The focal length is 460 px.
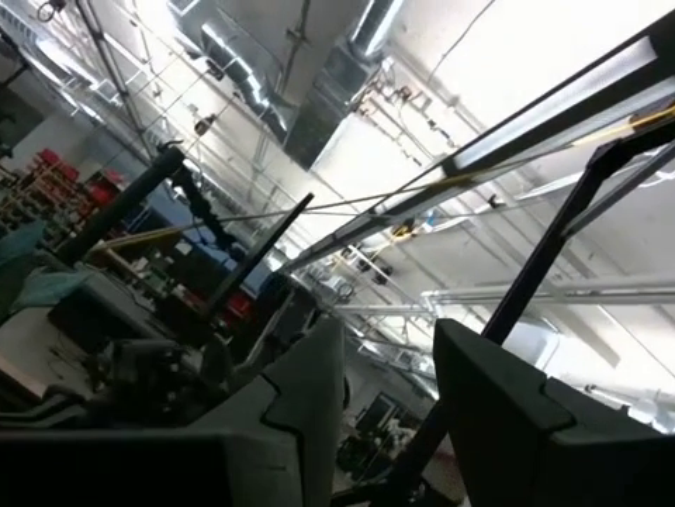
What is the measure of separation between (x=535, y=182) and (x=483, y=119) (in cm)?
52.7

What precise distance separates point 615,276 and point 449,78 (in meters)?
1.575

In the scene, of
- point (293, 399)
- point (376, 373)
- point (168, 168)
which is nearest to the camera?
point (293, 399)

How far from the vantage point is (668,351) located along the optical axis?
2915mm

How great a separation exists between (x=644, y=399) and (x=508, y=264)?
143.0 cm

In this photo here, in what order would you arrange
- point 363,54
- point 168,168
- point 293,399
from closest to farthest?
point 293,399, point 168,168, point 363,54

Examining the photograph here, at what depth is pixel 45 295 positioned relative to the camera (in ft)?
1.770

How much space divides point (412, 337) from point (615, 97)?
3.580m

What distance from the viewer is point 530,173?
8.543 feet

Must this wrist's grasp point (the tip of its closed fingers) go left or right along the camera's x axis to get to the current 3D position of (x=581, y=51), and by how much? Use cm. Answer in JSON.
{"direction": "right", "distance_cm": 96.7}

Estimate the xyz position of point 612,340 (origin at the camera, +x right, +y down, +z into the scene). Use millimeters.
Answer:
(2018, 635, 3262)

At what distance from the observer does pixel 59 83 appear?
3955 mm

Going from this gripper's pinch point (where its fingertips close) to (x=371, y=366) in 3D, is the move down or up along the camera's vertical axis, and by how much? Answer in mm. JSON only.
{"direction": "down", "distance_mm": 1061}

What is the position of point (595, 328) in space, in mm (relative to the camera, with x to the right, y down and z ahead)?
(1921, 560, 3315)

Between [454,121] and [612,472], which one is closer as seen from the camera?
[612,472]

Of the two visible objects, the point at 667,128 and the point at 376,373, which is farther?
the point at 376,373

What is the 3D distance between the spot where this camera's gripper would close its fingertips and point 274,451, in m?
0.067

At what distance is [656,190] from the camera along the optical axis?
85.50 inches

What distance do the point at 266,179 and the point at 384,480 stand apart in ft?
13.453

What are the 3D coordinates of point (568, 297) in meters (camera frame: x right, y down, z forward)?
(1.547, 0.296, 2.988)

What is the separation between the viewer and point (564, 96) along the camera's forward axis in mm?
1369

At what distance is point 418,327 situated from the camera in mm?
4525

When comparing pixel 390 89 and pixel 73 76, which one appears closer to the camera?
pixel 390 89

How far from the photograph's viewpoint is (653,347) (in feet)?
9.816

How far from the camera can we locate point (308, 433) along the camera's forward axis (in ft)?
0.199

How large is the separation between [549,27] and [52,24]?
394.9 centimetres

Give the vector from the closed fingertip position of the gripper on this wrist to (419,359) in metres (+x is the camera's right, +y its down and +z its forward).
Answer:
(0.759, 0.975, 4.135)
